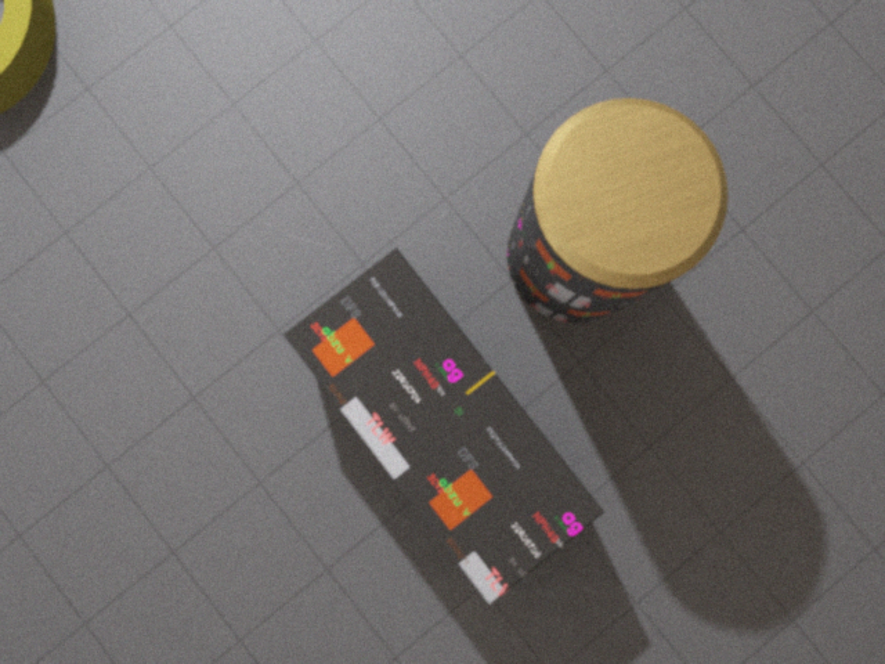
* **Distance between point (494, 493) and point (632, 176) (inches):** 5.4
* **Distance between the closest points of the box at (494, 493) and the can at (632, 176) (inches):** 1.4
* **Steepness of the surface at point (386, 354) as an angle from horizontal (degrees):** 0
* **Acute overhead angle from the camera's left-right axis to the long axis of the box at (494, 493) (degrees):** 52
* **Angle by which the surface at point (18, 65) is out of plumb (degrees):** 1
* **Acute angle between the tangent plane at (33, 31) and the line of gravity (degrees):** 1
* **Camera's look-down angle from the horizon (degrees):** 85
